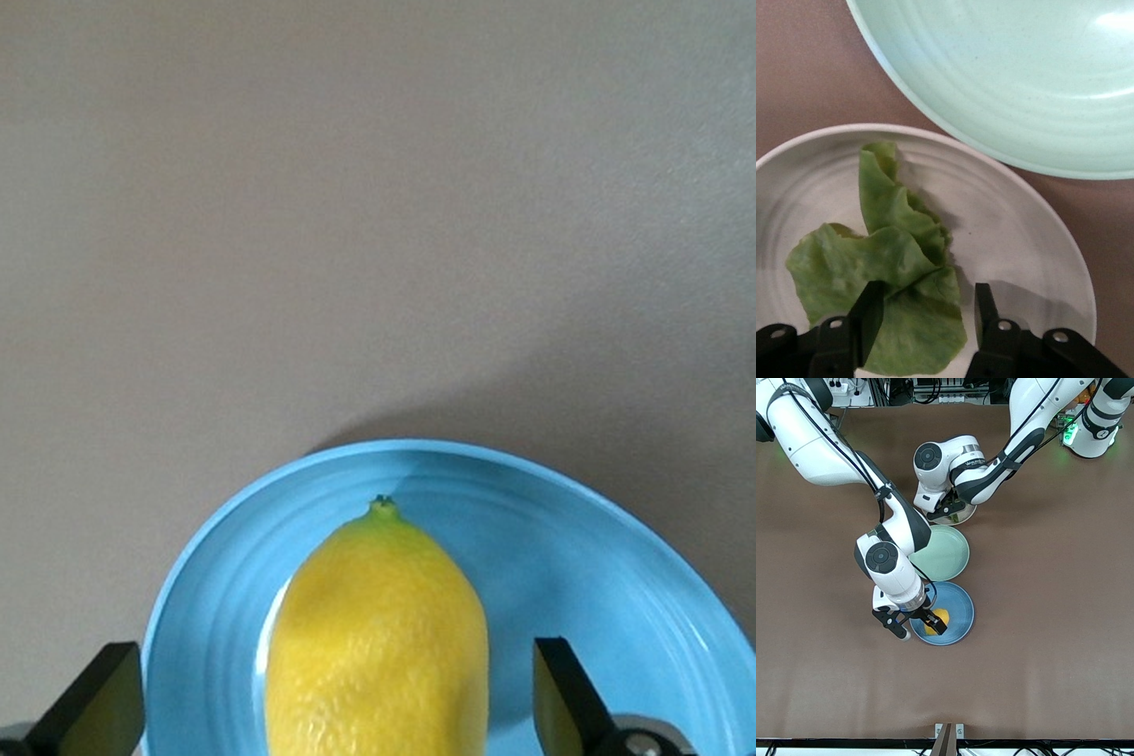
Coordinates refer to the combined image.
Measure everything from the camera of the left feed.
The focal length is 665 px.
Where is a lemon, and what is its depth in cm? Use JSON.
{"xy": [380, 664], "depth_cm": 15.0}
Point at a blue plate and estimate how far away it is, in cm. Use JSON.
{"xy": [637, 594], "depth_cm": 18.2}
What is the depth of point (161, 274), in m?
0.23
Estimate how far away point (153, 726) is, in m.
0.21
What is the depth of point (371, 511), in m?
0.18
